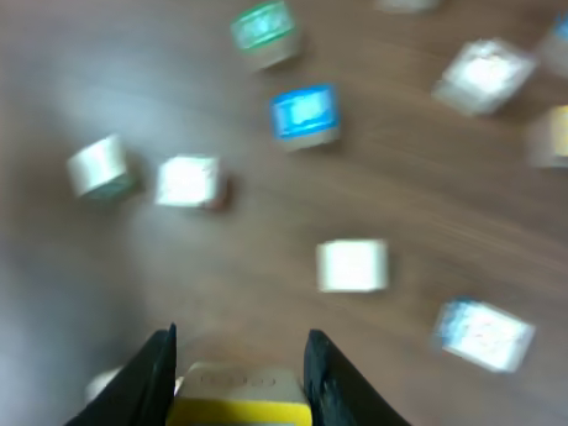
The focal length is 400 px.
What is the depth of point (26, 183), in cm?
32.3
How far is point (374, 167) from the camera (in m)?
0.273
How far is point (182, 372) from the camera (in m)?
0.280
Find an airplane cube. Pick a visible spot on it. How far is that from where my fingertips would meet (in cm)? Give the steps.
Where the fingertips would meet: at (239, 349), depth: about 9.5 cm
Airplane cube: at (103, 179), depth: about 28.0 cm
Forward = object depth - fingertip depth = 28.0 - 9.5 = 18.5 cm
Right of the fingertips: about -9.6 cm
Down from the fingertips: about -5.1 cm
Straight-line distance = sqrt(forward^2 + right^2 + down^2) = sqrt(18.5^2 + (-9.6)^2 + (-5.1)^2) = 21.5 cm
